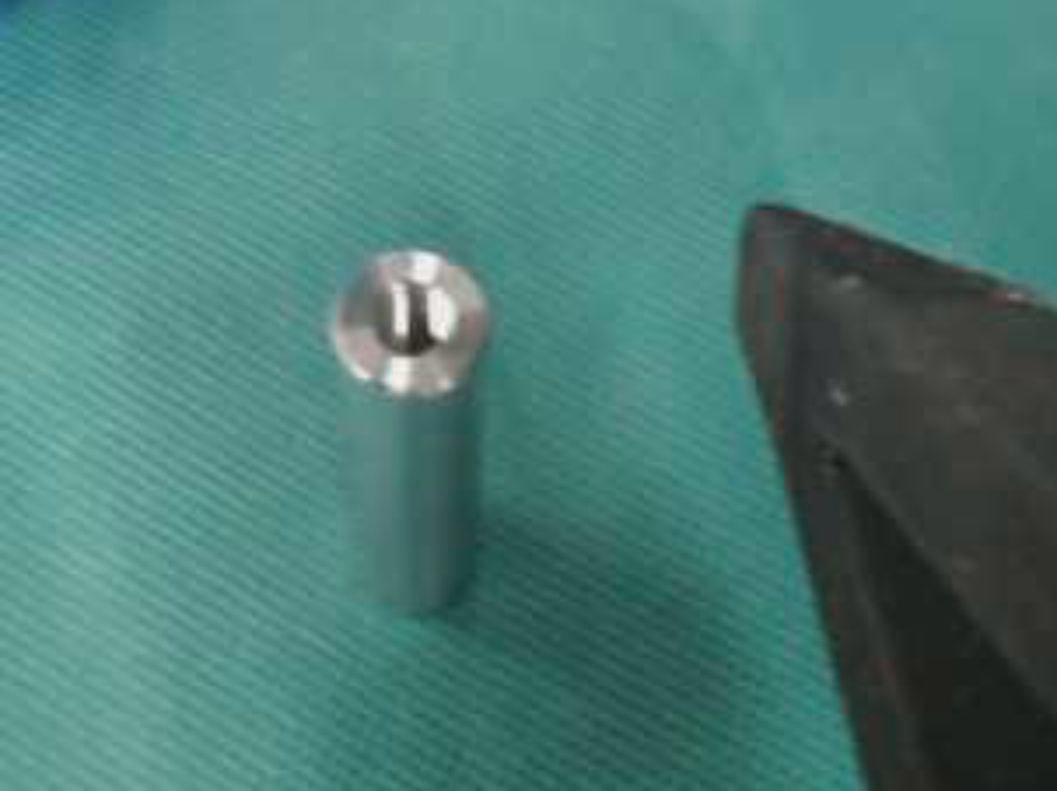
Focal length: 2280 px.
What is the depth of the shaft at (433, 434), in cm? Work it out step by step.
Actual size ≈ 1.0 cm
Endpoints: (348, 434), (481, 434)
Size in pixels = 481 - 348 = 133 px
Distance = focal length · actual size / size in pixels = 2280 · 1.0 / 133 = 17.1 cm
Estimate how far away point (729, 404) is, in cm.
21.5
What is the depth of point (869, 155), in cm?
22.9
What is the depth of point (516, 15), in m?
0.24
